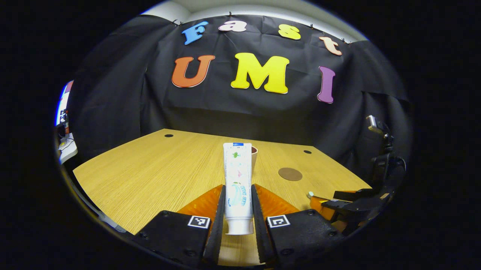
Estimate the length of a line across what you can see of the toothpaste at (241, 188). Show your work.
Actual span: about 2.7 cm
Edge pixels: (225, 189), (251, 188)
Span in pixels = sqrt((251 - 225)^2 + (189 - 188)^2) = 26 px
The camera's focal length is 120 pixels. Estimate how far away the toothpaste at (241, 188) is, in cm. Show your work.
Distance from the camera = focal length * actual span / span in pixels = 120 * 2.7 / 26 = 12.5 cm
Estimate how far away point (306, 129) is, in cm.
67.9
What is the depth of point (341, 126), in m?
0.619
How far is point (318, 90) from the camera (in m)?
0.594
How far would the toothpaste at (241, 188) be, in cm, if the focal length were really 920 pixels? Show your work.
Distance from the camera = focal length * actual span / span in pixels = 920 * 2.7 / 26 = 95.5 cm
